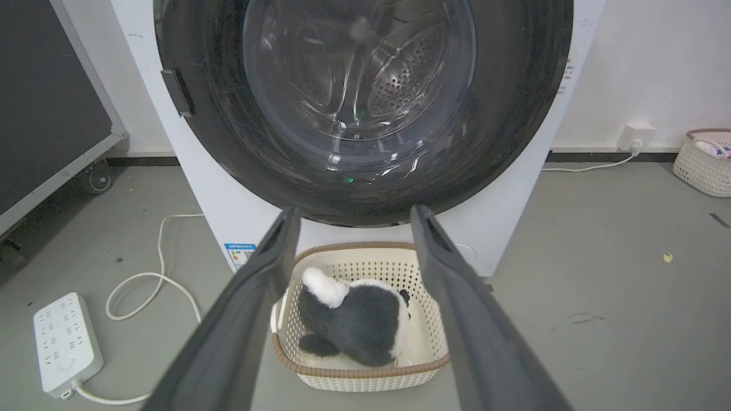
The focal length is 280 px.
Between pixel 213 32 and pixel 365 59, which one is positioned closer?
pixel 213 32

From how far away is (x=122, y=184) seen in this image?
1.059m

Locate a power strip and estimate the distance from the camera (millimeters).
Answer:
(65,342), 545 millimeters

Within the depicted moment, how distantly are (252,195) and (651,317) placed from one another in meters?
0.881

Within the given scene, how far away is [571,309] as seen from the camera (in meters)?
0.601

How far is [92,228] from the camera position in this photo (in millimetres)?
869

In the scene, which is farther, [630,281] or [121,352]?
[630,281]

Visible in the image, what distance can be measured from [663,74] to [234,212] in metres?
1.335

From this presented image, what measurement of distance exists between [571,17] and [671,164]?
123.8cm

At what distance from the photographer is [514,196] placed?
0.487m

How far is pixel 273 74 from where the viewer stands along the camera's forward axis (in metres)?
0.397

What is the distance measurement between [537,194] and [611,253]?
0.265 m

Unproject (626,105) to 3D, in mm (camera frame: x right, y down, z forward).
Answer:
(905, -324, 909)

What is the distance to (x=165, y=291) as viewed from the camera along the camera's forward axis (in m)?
0.671

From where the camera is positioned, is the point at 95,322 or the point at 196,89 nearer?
the point at 196,89

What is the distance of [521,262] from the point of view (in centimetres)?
70.7

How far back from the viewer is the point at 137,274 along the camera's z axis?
0.715 metres

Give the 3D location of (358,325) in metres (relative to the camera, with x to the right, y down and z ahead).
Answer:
(-0.008, 0.216, 0.473)
